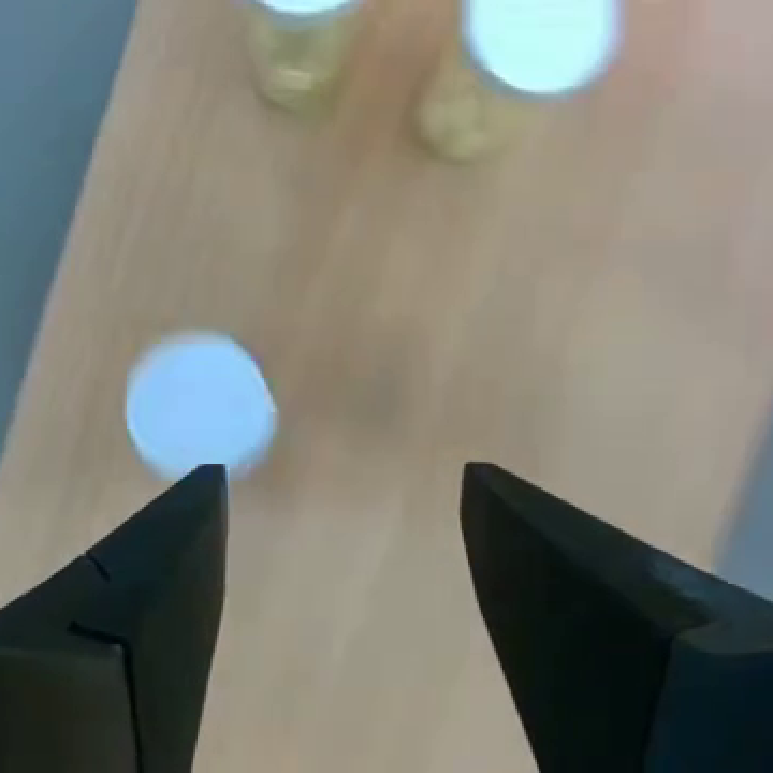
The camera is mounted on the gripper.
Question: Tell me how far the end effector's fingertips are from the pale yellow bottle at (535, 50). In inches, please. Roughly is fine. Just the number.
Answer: 4

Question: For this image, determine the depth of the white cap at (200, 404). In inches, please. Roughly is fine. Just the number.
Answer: 5

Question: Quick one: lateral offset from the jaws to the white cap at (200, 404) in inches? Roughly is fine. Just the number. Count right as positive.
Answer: -1

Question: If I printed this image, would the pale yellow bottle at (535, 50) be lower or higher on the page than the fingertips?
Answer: higher

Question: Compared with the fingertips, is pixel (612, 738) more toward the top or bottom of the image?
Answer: bottom

